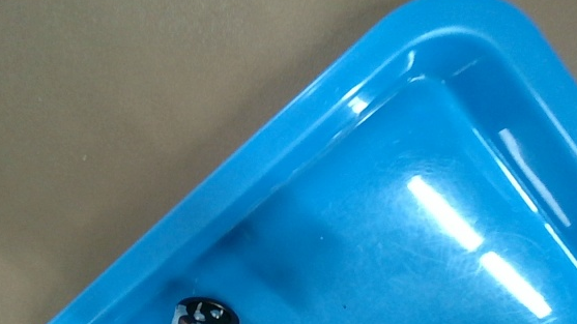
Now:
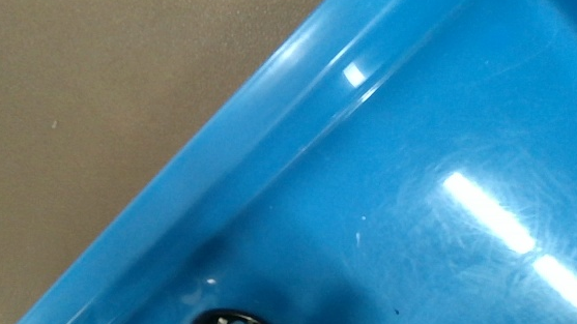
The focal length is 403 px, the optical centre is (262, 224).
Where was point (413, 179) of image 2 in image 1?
[358, 211]
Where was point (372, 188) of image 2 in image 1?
[328, 217]
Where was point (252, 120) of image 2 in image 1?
[244, 173]
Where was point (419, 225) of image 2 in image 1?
[361, 244]
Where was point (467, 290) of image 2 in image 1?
[394, 291]
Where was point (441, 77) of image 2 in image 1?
[379, 140]
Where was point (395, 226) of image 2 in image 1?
[344, 244]
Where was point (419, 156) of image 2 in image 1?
[362, 195]
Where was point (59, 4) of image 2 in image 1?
[93, 66]
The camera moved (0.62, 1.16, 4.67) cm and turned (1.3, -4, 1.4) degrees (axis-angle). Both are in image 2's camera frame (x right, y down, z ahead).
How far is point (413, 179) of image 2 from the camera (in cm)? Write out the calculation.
Same point in image 1: (358, 211)
Lens distortion: small
With the camera's turn undone = (358, 211) rotated by (-1.3, 4, -1.4) degrees = (388, 217)
Parallax in y = 217 − 179 = 38 px
Pixels from centre = 217 − 224 = -7 px
Depth = (focal length × move down − pixels from centre × move ahead) ÷ parallax = (403 × 1.16 − (-7) × 4.67) ÷ 38 = (467.48 − (-32.69)) ÷ 38 = 500.17 ÷ 38 = 13.2 cm
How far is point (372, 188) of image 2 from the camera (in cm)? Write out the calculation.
Same point in image 1: (328, 217)
Lens distortion: small
With the camera's turn undone = (328, 217) rotated by (-1.3, 4, -1.4) degrees = (357, 224)
Parallax in y = 224 − 188 = 36 px
Pixels from centre = 224 − 224 = 0 px
Depth = (focal length × move down − pixels from centre × move ahead) ÷ parallax = (403 × 1.16 − 0 × 4.67) ÷ 36 = (467.48 − 0) ÷ 36 = 467.48 ÷ 36 = 13.0 cm
